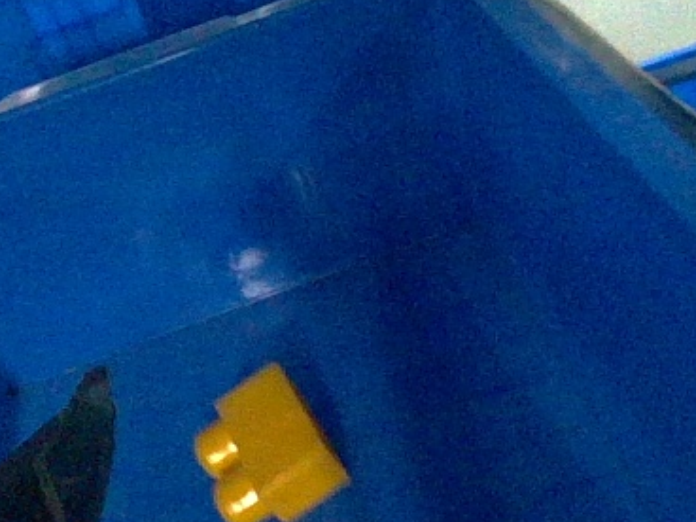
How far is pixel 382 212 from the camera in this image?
0.443 m

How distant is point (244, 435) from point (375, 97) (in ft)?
0.604

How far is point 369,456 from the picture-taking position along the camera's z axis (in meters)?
0.373

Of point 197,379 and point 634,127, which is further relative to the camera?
point 197,379

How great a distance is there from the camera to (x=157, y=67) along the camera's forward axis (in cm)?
37.5

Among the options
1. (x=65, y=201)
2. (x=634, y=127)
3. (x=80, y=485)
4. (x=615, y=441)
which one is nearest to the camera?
(x=80, y=485)

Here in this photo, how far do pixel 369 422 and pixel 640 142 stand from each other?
0.689 feet

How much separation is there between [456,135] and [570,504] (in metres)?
0.201

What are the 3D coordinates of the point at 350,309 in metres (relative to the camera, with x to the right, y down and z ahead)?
(0.002, 0.028, 0.442)

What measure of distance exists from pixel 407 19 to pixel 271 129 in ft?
0.294

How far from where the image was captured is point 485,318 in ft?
1.340

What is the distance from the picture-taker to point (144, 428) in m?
0.424

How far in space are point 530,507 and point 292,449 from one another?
0.106 metres

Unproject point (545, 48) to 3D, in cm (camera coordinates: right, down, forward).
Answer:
(7.3, -7.9, 28.2)

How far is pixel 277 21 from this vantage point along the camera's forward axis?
0.370 m

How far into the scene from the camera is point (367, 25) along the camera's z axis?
0.376 meters

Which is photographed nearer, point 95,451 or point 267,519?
point 95,451

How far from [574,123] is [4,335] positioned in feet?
1.154

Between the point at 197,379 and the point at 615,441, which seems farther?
the point at 197,379

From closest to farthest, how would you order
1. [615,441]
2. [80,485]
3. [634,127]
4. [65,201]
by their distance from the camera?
[80,485], [634,127], [615,441], [65,201]

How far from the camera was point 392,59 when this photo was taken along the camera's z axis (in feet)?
1.269

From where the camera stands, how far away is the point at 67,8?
77.9 cm

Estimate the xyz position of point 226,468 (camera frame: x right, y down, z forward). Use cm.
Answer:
(-5.6, 9.6, 35.3)
